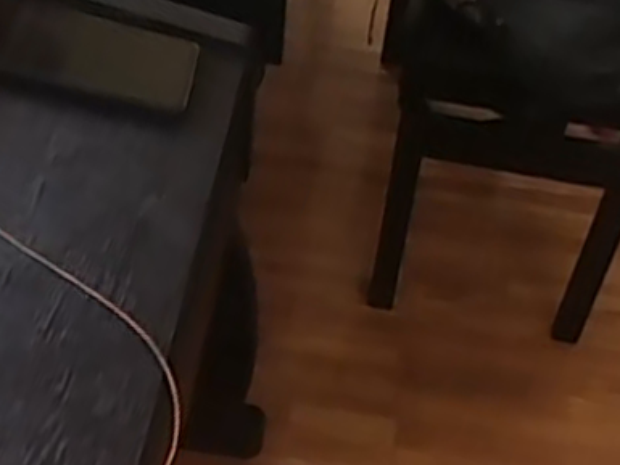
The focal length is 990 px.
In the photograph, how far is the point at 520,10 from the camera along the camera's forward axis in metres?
1.15

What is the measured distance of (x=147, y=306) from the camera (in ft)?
1.78

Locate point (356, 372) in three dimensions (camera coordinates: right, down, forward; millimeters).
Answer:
(71, 214, 1527)

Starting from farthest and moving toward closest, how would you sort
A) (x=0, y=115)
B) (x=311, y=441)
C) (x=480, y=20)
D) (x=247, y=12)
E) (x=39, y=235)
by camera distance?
(x=311, y=441)
(x=480, y=20)
(x=247, y=12)
(x=0, y=115)
(x=39, y=235)

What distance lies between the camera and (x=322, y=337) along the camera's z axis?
1554 mm

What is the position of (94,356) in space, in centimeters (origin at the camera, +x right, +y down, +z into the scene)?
(-10.9, 6.3, 50.2)

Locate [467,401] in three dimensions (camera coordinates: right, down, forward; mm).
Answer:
(240, 257, 1525)

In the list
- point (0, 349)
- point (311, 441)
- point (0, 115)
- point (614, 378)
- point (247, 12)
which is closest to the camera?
point (0, 349)

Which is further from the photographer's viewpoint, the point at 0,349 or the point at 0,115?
the point at 0,115

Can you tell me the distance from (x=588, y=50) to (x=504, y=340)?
24.40 inches

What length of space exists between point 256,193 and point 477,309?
0.42 m

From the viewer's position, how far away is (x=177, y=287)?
566 millimetres

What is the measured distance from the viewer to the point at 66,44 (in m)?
0.69

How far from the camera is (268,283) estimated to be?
1577 mm

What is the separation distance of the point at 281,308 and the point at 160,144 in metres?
0.95

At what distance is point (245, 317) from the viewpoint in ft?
4.92

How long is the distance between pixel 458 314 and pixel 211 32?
103.1 cm

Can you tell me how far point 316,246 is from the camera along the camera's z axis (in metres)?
1.64

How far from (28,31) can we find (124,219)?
191mm

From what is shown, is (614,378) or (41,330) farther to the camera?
(614,378)

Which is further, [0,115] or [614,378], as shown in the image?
[614,378]

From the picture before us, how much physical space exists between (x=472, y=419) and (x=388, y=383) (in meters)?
0.14

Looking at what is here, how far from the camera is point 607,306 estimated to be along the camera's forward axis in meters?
1.70
